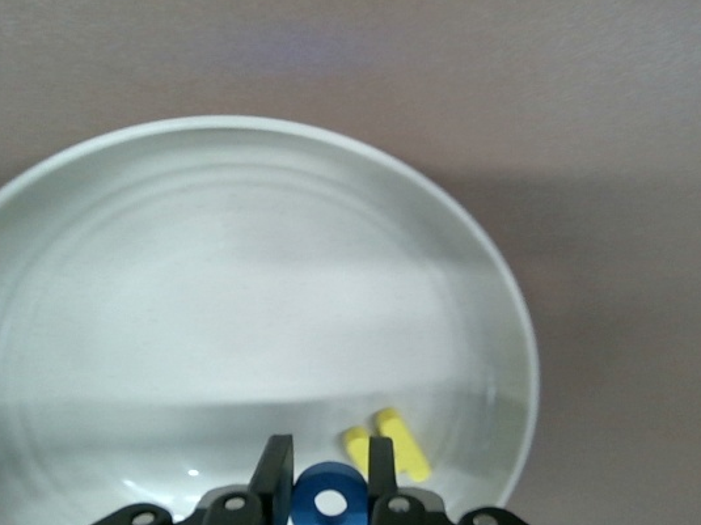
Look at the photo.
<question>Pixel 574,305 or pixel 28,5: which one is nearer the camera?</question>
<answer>pixel 28,5</answer>
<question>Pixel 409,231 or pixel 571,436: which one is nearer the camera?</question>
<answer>pixel 409,231</answer>
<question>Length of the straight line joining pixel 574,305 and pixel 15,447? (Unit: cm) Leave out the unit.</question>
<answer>21</answer>
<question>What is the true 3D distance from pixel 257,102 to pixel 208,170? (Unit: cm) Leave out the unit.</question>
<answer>3</answer>
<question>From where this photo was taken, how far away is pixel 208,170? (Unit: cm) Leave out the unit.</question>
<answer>15</answer>
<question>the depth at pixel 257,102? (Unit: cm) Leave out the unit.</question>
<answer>16</answer>
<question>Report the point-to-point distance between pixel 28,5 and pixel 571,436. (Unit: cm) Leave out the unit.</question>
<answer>25</answer>
